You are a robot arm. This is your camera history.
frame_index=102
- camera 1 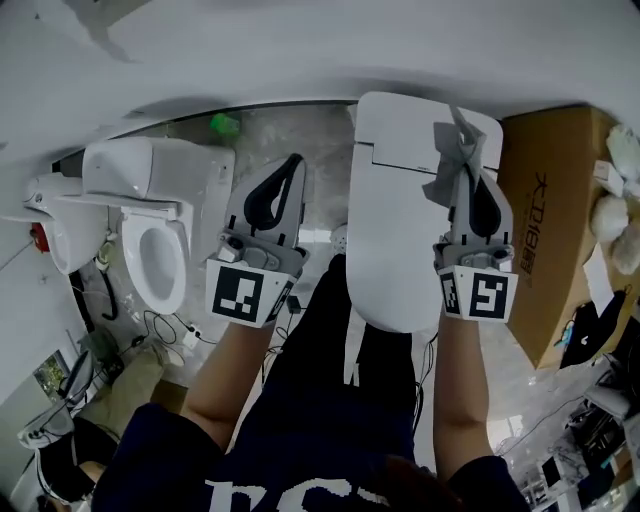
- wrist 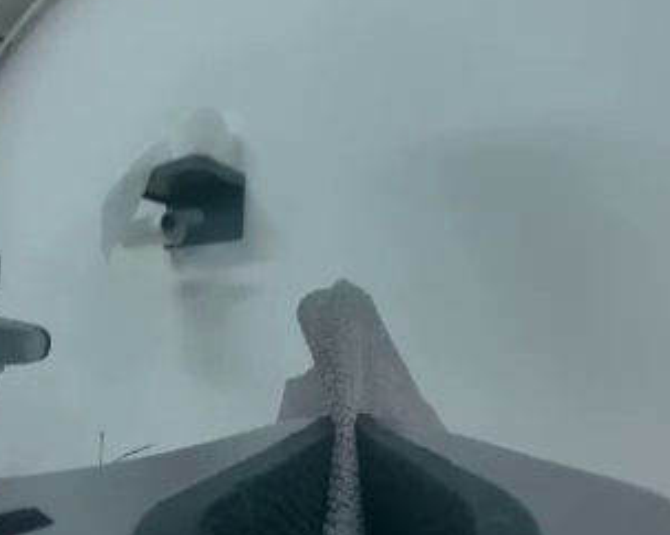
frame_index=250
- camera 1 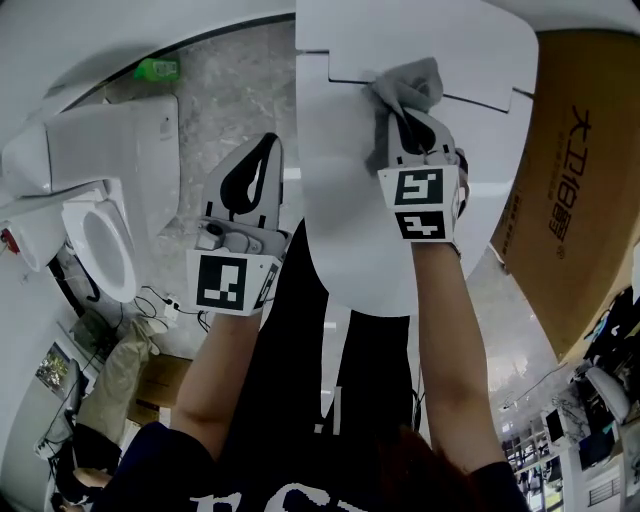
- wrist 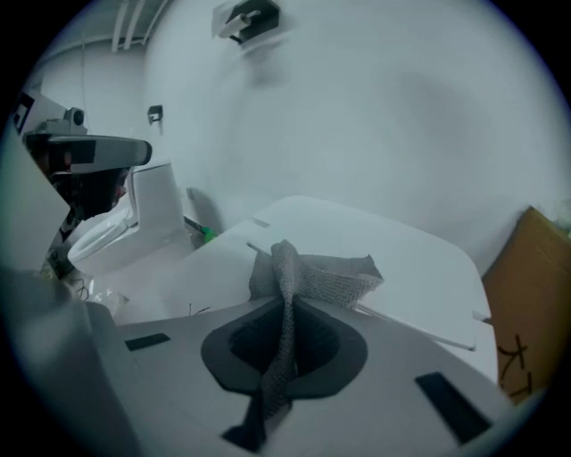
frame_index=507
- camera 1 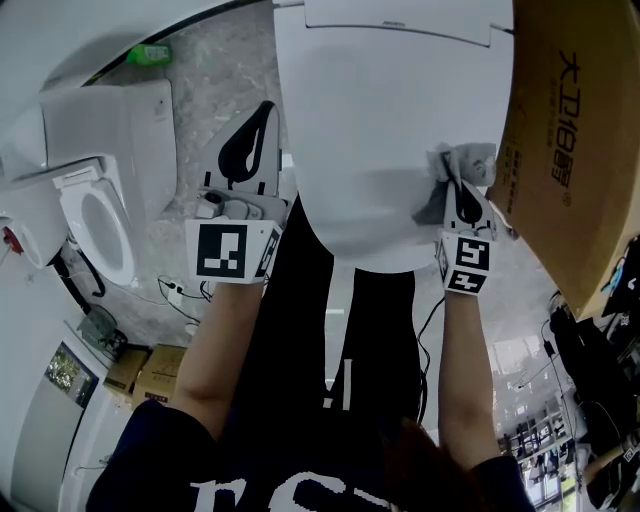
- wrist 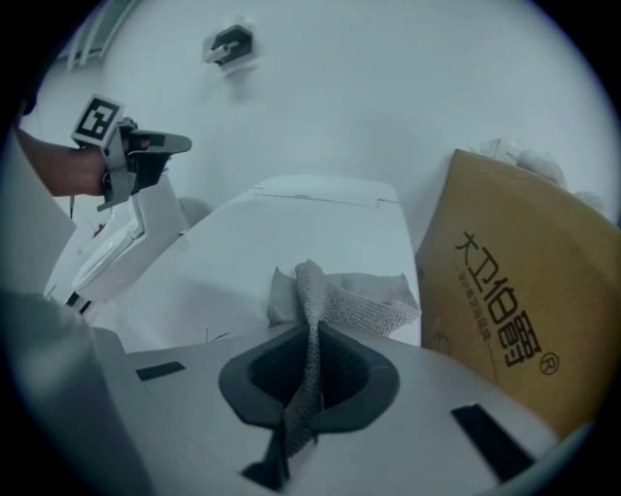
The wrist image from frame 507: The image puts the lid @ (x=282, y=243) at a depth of 20.7cm.
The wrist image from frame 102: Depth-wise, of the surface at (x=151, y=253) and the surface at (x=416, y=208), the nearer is the surface at (x=416, y=208).
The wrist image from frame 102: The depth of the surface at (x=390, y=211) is 40.5cm.
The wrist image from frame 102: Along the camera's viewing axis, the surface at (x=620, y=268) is 29.1cm out.
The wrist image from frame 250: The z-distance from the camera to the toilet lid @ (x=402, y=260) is 14.3cm.
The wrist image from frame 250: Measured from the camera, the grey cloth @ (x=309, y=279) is 11.8cm away.
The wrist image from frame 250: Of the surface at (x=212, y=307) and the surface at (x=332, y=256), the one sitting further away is the surface at (x=332, y=256).
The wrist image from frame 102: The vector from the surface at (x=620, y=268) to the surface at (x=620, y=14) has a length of 34.5cm.
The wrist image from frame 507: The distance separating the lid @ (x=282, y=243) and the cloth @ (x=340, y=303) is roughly 12.1cm.
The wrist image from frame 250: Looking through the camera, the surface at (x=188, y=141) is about 63.3cm away.
